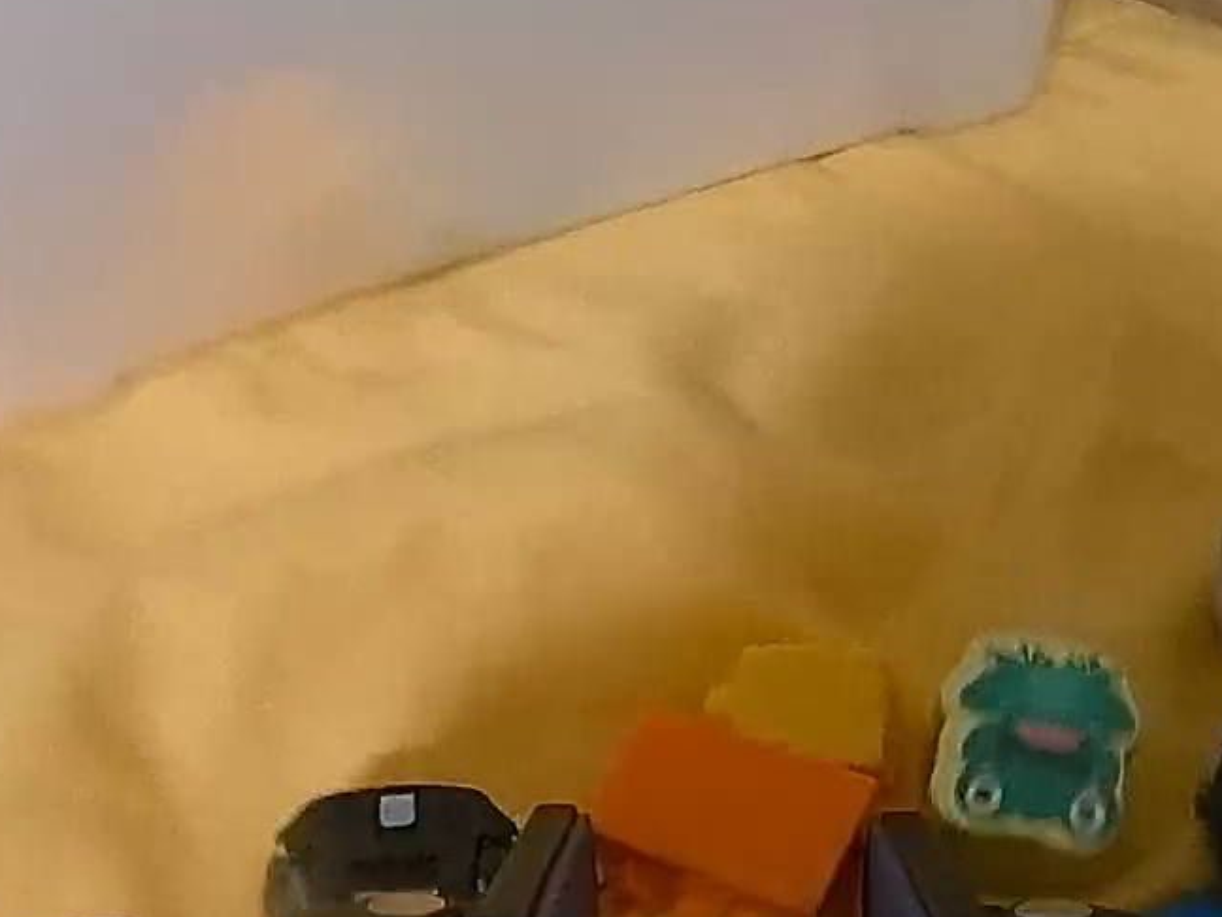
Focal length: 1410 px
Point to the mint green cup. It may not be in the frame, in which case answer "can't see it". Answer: can't see it
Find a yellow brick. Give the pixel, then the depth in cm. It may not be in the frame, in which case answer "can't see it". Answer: x=804, y=699, 15.8 centimeters
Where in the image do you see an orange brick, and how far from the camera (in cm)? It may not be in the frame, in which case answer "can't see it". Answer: x=738, y=831, 13.5 centimeters
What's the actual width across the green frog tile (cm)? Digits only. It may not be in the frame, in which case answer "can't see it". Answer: 2.3
